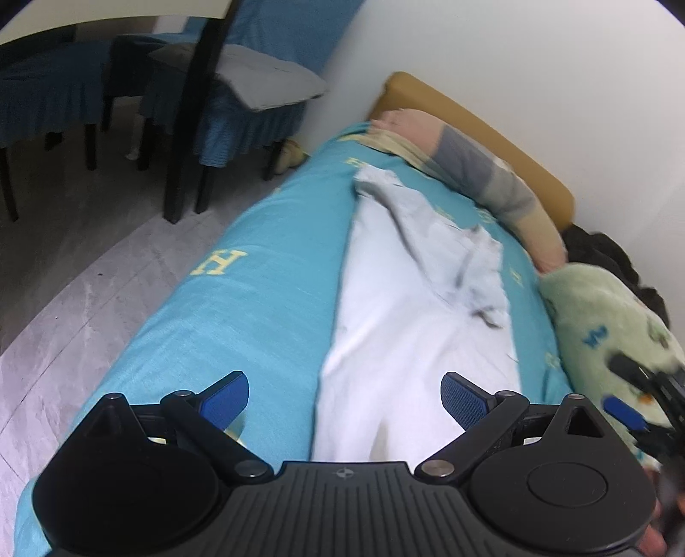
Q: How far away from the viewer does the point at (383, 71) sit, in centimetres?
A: about 93.6 cm
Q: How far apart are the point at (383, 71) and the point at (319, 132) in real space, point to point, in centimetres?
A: about 36.1 cm
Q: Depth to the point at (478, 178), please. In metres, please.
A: about 0.697 m
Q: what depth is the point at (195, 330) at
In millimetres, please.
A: about 230 mm
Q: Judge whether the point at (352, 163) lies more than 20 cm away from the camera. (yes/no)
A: yes
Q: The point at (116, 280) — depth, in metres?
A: about 0.606 m
